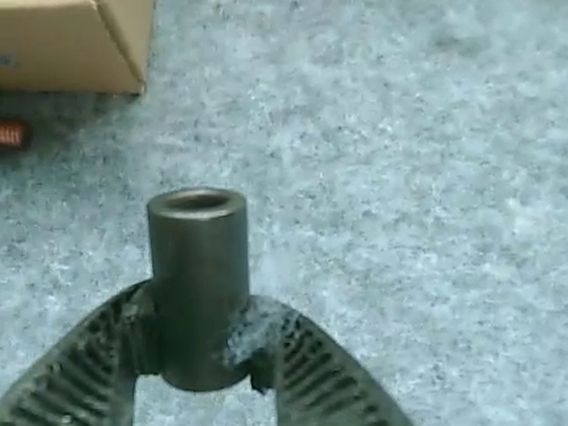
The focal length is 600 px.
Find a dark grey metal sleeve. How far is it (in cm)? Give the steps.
Pixel: (196, 225)
Opposite edges: (148, 289), (248, 289)
Span in pixels = 248 - 148 = 100 px
Physical span: about 1.9 cm
Depth = focal length * physical span / span in pixels = 600 * 1.9 / 100 = 11.4 cm
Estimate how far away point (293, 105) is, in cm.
18.7
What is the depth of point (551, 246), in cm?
16.9
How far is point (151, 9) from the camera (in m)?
0.20
